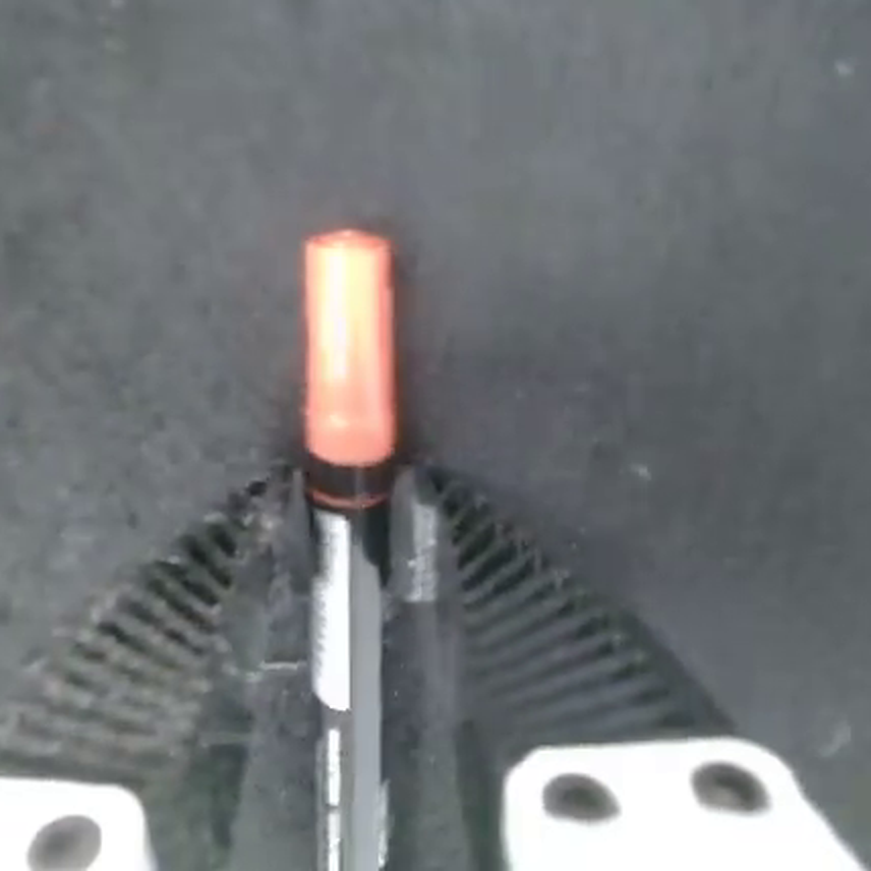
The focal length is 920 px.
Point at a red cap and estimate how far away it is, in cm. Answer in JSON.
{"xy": [351, 344], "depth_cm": 10.3}
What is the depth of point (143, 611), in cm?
9.5
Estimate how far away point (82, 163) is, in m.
0.103
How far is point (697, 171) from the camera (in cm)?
10.7
